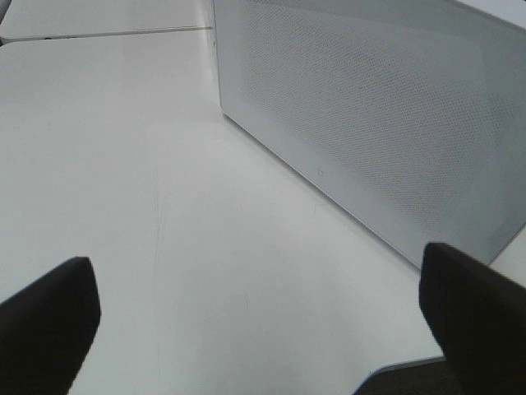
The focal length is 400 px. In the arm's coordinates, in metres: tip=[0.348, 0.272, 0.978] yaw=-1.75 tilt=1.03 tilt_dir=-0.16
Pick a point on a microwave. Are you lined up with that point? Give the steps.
Microwave: pixel (371, 123)
Going straight down, the gripper lands: below the picture
Offset right in the picture ≈ 0.092 m
Offset up in the picture ≈ 0.201 m
Picture right, in the arm's axes = (cos(yaw), sin(yaw)) = (cos(-1.75), sin(-1.75)) = (-0.178, -0.984)
Picture up, in the arm's axes = (-sin(yaw), cos(yaw)) = (0.984, -0.178)
Move = offset right · picture right + offset up · picture up = 0.092 · (-0.178, -0.984) + 0.201 · (0.984, -0.178) = (0.181, -0.126) m
Target = tip + move = (0.348, 0.272) + (0.181, -0.126) = (0.529, 0.146) m
Distance to move = √(0.181² + (-0.126)²) = 0.221 m
Lined up (within 0.02 m)? 0.221 ≥ 0.02, so no
